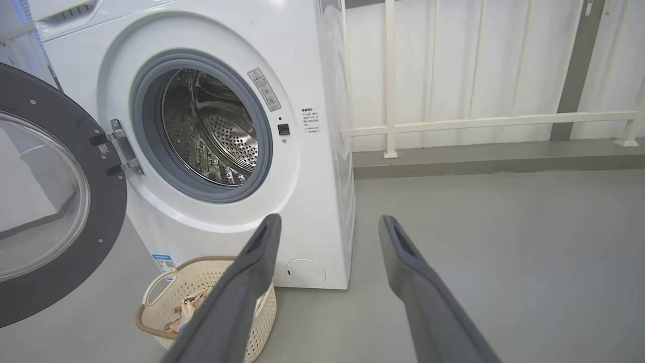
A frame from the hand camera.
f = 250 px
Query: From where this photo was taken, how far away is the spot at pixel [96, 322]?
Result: 66.7 cm.
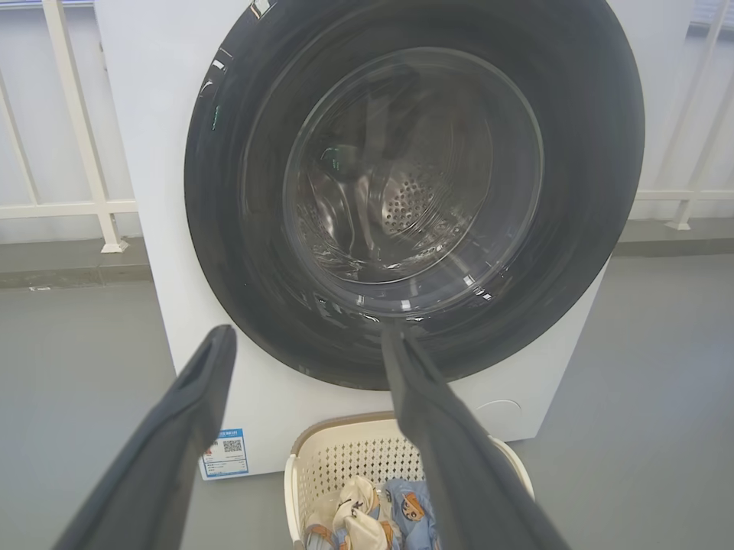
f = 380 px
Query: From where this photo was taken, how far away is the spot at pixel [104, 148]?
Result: 93.0 cm.
